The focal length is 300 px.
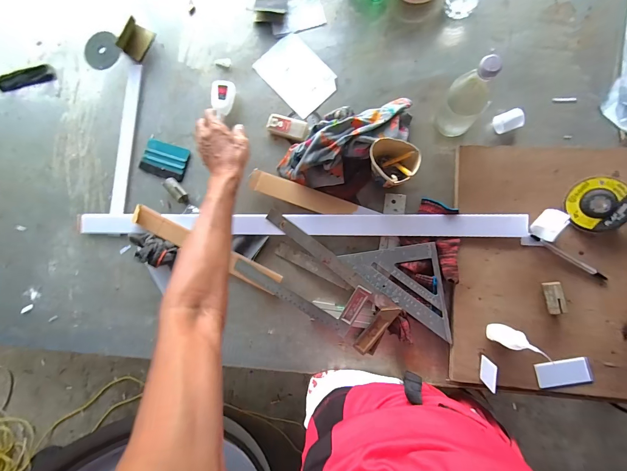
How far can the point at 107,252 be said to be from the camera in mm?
639

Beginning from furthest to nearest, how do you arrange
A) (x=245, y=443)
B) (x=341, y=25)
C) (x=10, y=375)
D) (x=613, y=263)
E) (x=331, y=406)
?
(x=10, y=375) → (x=245, y=443) → (x=341, y=25) → (x=613, y=263) → (x=331, y=406)

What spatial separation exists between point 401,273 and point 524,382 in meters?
0.276

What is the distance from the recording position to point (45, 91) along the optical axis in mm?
692

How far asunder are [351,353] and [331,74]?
21.87 inches

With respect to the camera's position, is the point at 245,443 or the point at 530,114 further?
the point at 245,443

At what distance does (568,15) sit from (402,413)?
2.522 ft

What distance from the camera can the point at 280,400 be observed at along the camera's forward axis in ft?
4.325

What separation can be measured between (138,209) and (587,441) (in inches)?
68.70

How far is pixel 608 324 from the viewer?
0.507 m

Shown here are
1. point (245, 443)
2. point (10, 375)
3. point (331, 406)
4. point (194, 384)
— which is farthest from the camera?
point (10, 375)

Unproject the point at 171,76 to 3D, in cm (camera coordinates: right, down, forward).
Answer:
(-31.0, -34.7, 66.2)

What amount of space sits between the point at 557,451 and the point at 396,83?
1.496 meters

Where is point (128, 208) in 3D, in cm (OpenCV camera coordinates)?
(-39.6, -5.8, 64.7)

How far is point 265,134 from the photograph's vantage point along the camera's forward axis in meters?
0.624

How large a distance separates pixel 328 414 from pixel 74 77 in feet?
2.882

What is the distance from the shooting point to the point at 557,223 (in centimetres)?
49.2

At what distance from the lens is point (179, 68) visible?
0.660m

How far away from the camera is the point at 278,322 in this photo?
0.586m

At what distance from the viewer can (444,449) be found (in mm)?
315

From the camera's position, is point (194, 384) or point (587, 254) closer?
point (194, 384)

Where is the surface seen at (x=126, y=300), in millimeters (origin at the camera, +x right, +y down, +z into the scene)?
(-398, 137, 643)

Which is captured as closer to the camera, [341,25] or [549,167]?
[549,167]
